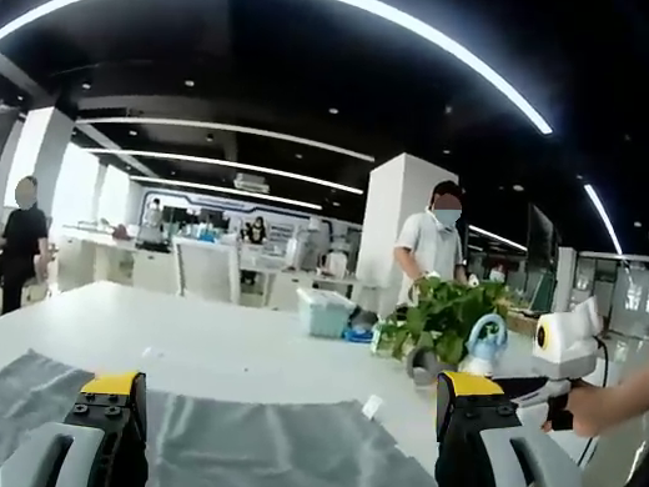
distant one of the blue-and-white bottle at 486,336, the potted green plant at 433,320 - The potted green plant
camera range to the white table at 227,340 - 68.3 cm
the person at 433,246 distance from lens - 153.4 cm
